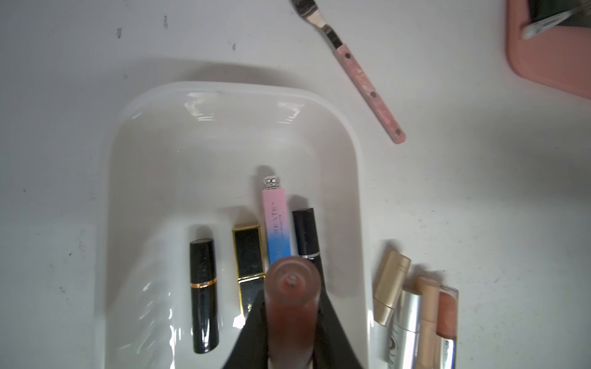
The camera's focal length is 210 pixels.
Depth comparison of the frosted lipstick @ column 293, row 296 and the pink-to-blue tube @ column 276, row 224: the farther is the pink-to-blue tube.
